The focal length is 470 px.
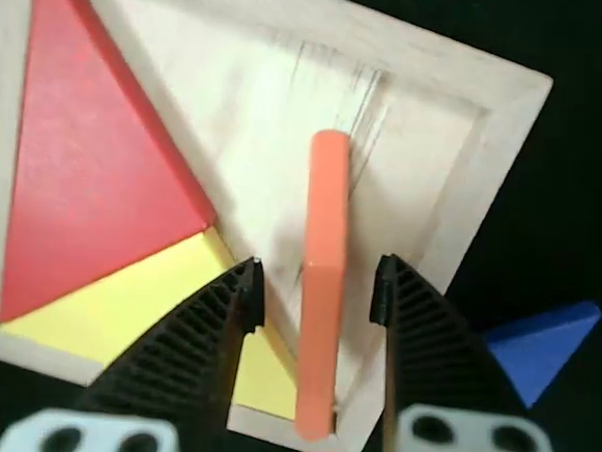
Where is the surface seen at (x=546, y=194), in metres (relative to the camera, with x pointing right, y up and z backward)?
(0.062, 0.008, -0.120)

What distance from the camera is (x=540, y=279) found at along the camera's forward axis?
0.129 meters

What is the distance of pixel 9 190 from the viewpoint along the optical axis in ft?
0.378

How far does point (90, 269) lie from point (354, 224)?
0.229 feet

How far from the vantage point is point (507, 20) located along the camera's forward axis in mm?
105

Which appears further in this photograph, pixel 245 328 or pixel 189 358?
pixel 245 328

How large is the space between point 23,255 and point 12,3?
2.38 inches

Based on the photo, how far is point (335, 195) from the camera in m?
0.108

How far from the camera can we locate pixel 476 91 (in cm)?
10.5

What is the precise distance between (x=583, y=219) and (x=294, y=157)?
76 mm

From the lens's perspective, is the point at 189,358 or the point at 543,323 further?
the point at 543,323

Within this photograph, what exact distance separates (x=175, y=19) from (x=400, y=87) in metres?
0.054

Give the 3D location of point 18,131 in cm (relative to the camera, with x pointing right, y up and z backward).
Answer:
(-6.7, 2.2, -11.0)

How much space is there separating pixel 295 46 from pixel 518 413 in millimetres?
86

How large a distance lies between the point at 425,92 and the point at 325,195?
0.111 feet

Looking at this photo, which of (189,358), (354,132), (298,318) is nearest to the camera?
(189,358)

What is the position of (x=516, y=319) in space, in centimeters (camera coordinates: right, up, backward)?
(6.0, -2.6, -13.3)

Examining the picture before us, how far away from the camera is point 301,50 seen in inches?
4.23

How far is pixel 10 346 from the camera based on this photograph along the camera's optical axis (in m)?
0.135

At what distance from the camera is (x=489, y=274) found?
129 millimetres

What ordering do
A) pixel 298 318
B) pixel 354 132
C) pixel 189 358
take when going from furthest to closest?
1. pixel 298 318
2. pixel 354 132
3. pixel 189 358

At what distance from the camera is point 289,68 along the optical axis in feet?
0.358

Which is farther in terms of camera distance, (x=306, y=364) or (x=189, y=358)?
(x=306, y=364)
